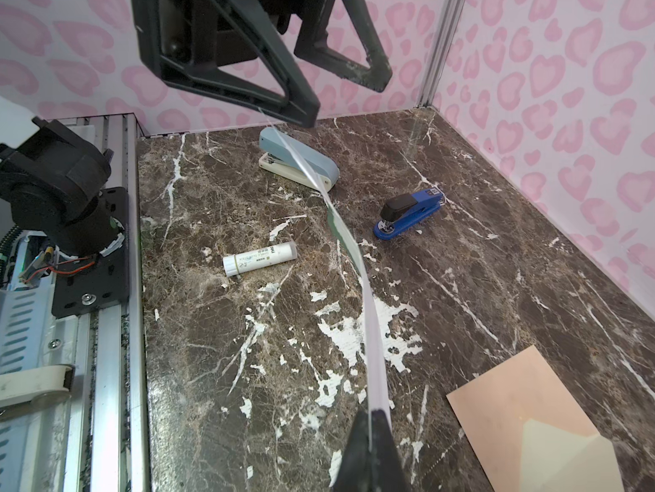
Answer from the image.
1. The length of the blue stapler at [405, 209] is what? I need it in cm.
My estimate is 14.2cm.
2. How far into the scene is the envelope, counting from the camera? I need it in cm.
It's 32.7cm away.
